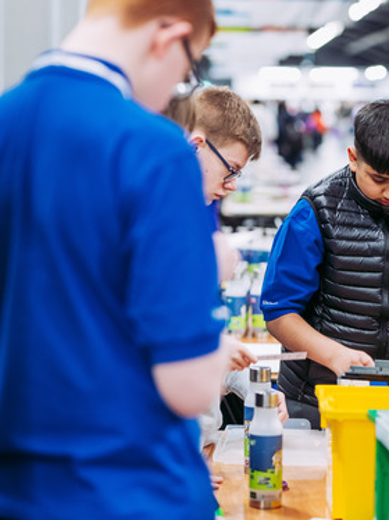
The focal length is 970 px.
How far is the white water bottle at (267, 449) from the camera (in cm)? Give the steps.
Endpoints: (266, 389), (265, 509)
Actual span ≈ 26.7 cm
Span in the image = √((266 - 265)² + (509 - 389)²) = 120 px
Distance from the camera = focal length × actual span / span in the image = 970 × 26.7 / 120 = 215.8 cm
